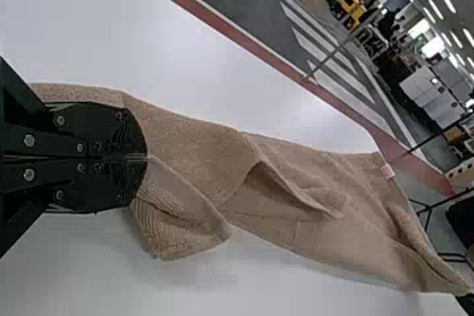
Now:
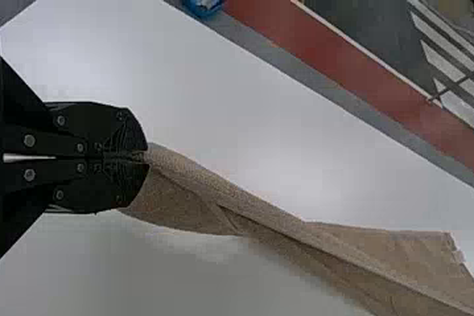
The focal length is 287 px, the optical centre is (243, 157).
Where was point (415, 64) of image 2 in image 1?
[291, 48]
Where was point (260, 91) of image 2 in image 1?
out of view
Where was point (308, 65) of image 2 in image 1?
hidden
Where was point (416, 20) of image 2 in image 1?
[287, 11]
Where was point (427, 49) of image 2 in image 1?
[298, 35]
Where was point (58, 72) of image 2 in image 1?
out of view
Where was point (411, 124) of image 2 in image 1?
hidden
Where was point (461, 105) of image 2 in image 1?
[331, 82]
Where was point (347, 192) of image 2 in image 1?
[203, 108]
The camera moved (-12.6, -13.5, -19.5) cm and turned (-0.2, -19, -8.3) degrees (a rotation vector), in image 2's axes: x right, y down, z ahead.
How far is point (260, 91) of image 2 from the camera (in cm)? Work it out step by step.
Same point in image 1: out of view, so can't triangulate
Estimated depth ≈ 58.3 cm
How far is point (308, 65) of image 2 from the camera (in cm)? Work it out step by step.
Same point in image 1: hidden, so can't triangulate
Estimated depth ≈ 234.0 cm
